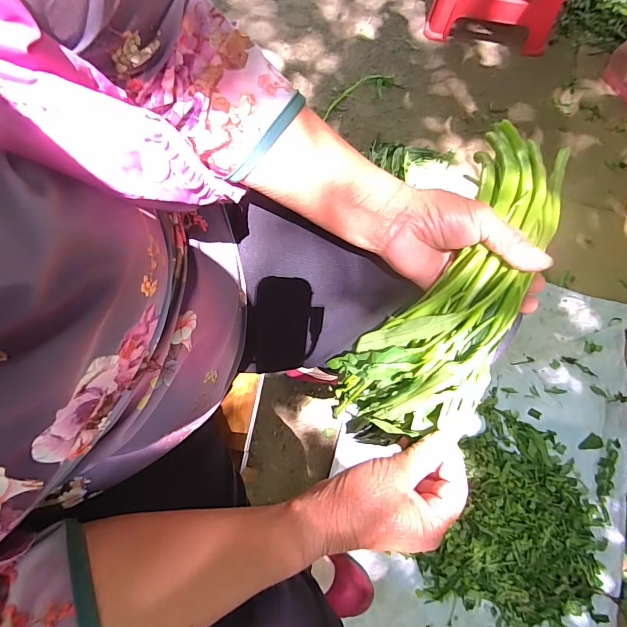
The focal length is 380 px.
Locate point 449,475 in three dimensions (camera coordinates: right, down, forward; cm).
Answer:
(10.5, 12.5, 29.0)

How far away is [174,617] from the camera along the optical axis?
0.693 ft

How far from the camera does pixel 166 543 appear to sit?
23.3cm

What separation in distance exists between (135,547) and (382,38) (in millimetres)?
1188

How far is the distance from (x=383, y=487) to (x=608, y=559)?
2.073 ft

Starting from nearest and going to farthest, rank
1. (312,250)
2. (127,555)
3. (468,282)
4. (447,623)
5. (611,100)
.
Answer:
(127,555) < (468,282) < (312,250) < (447,623) < (611,100)

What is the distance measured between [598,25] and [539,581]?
4.222 feet

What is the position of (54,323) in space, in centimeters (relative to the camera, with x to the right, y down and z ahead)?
(-9.6, 0.4, 13.9)

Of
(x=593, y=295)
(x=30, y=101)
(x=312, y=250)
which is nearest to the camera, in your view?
(x=30, y=101)

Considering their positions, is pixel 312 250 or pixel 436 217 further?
pixel 312 250

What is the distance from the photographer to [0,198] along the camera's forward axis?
123mm

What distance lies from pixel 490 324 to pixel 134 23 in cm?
28.4

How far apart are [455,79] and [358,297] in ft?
2.945

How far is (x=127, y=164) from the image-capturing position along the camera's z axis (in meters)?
0.145

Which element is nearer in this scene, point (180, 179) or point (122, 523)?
point (180, 179)

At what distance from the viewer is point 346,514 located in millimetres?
249

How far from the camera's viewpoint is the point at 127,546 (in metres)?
0.228

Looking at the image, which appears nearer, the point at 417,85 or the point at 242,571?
the point at 242,571

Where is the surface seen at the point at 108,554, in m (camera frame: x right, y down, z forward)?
(-0.121, 0.143, 0.223)

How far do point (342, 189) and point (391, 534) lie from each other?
9.35 inches

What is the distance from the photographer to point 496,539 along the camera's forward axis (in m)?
0.624

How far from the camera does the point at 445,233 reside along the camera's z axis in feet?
0.874

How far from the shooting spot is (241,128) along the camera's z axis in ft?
0.808
